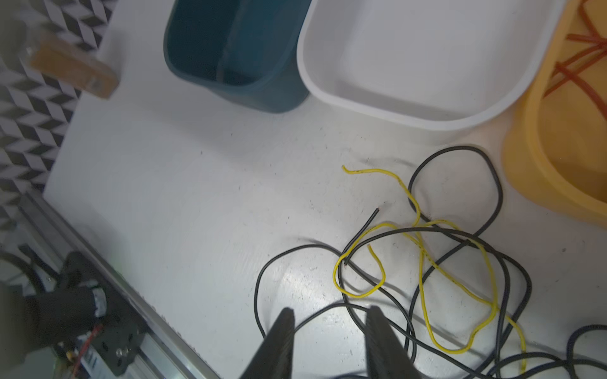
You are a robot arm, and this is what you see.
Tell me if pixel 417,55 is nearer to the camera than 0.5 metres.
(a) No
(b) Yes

b

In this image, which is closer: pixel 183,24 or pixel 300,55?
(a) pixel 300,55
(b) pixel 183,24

a

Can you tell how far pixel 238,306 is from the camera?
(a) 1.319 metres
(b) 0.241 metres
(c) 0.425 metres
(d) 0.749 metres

b

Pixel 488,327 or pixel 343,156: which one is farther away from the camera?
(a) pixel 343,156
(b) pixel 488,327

a

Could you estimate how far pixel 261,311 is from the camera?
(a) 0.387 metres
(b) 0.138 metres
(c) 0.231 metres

c

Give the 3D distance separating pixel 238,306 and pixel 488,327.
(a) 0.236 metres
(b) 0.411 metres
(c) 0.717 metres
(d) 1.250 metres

a

